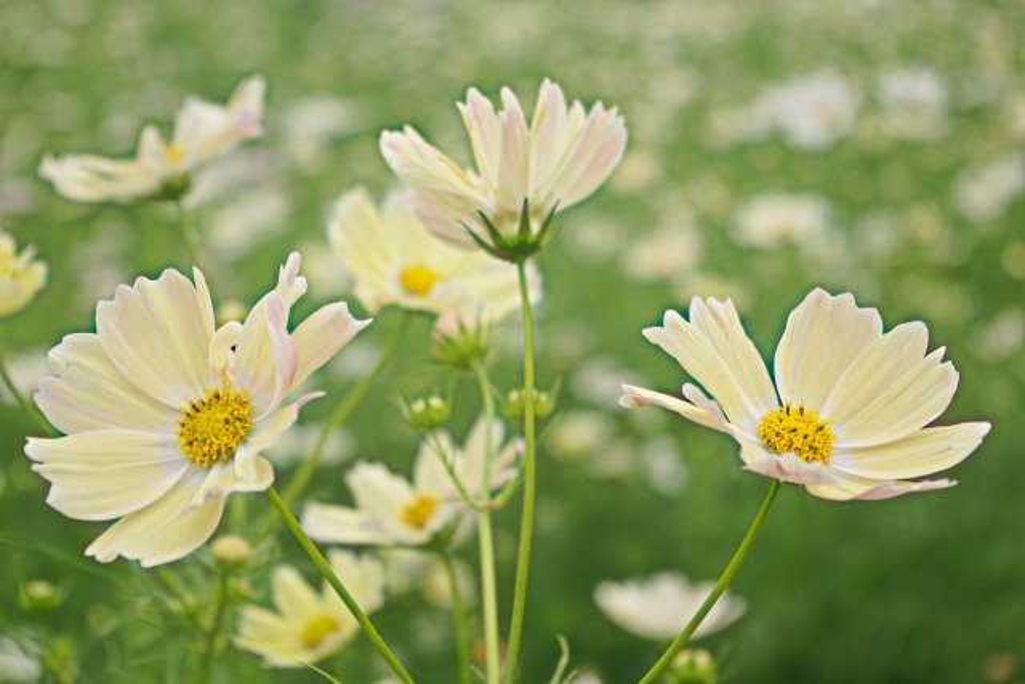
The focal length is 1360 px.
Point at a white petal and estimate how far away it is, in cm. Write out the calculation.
Position in the image: (106, 471)
Opposite edges: (36, 471), (188, 466)
Apparent size = √((188 − 36)² + (471 − 466)²) = 152 px
True size ≈ 2.9 cm
Depth = focal length × true size ÷ apparent size = 1360 × 2.9 ÷ 152 = 25.9 cm
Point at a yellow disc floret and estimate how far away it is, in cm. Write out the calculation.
Position in the image: (798, 433)
Opposite edges: (761, 420), (832, 446)
Apparent size = √((832 − 761)² + (446 − 420)²) = 76 px
True size ≈ 1.5 cm
Depth = focal length × true size ÷ apparent size = 1360 × 1.5 ÷ 76 = 26.8 cm
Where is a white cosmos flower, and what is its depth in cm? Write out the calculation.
Position in the image: (819, 396)
Opposite edges: (646, 335), (979, 441)
Apparent size = √((979 − 646)² + (441 − 335)²) = 349 px
True size ≈ 7.0 cm
Depth = focal length × true size ÷ apparent size = 1360 × 7.0 ÷ 349 = 27.3 cm
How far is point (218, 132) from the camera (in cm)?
38.9
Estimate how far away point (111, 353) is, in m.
0.265
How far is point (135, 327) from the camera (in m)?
0.268
